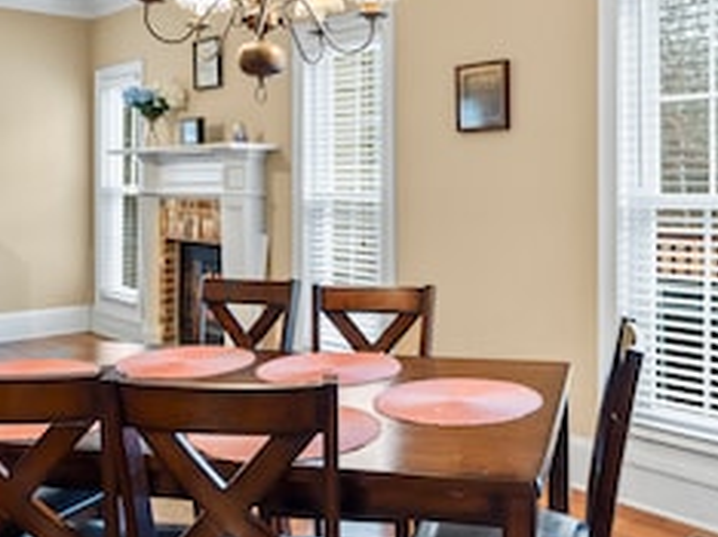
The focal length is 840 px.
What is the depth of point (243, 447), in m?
1.634
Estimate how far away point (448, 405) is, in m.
1.935
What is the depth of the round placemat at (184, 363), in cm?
225.0
